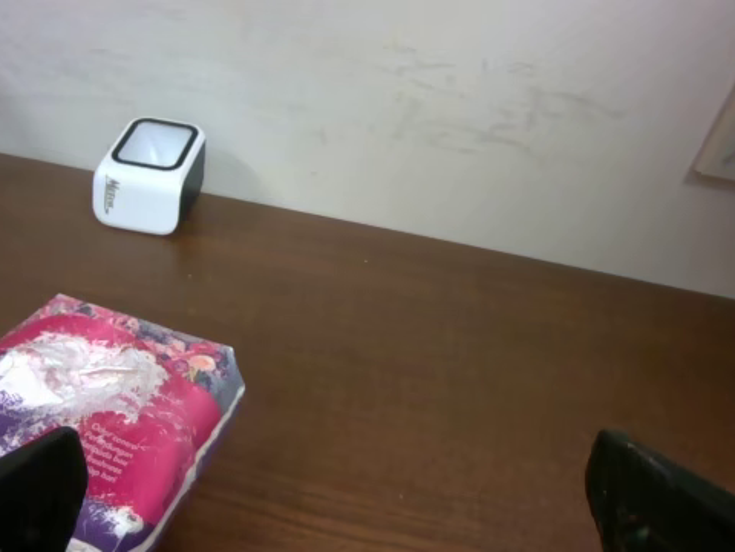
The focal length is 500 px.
checking depth order, the spot at x=663, y=422 or the spot at x=331, y=60 nearer the camera? the spot at x=663, y=422
Of the spot at x=207, y=169 and the spot at x=280, y=298, which lies nearer to the camera? the spot at x=280, y=298
Tell me the distance between the camera and the spot at x=623, y=195. 60.6 cm
depth of the spot at x=640, y=252 64.0 cm
Along the viewing direction, how far away is the spot at x=167, y=45? 54.1 cm
